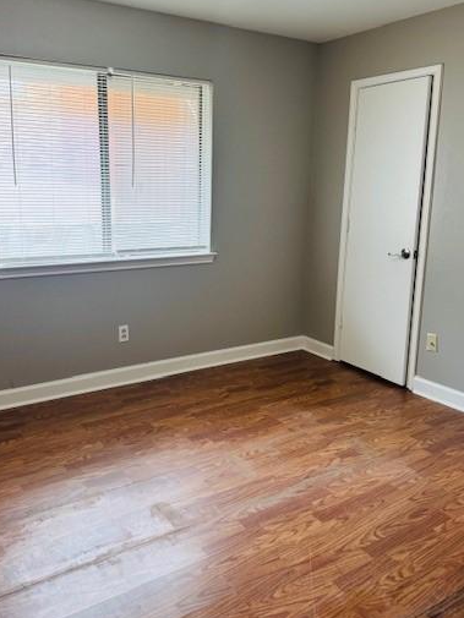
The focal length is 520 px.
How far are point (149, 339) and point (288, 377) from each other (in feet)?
3.46

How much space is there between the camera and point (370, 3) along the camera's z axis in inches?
120

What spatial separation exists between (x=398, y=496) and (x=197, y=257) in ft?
6.74

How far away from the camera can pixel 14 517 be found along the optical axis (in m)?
2.20

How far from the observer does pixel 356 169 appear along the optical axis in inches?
150

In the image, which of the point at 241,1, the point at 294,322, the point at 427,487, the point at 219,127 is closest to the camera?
the point at 427,487

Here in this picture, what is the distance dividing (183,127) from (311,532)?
263cm

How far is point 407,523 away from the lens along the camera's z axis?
227 cm

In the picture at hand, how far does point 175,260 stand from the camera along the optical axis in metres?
3.66

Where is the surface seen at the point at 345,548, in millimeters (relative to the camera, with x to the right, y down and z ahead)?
(443, 935, 2101)

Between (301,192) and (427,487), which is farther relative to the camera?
(301,192)

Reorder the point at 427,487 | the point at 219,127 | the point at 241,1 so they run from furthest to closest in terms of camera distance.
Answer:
the point at 219,127 → the point at 241,1 → the point at 427,487

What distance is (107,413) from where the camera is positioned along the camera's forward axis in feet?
10.4

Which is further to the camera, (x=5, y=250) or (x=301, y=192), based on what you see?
(x=301, y=192)

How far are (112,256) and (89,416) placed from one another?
105 cm

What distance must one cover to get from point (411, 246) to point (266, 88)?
158 centimetres

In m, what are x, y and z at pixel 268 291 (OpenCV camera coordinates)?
(0.30, -0.14, 4.22)

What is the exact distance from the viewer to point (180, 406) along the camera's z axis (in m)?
3.31

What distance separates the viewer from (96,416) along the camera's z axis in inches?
123

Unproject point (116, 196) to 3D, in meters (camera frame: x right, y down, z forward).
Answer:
(-0.76, -0.74, 3.34)

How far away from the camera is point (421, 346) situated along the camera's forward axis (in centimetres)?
355

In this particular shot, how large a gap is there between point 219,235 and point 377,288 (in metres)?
1.21

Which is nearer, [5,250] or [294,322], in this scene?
[5,250]
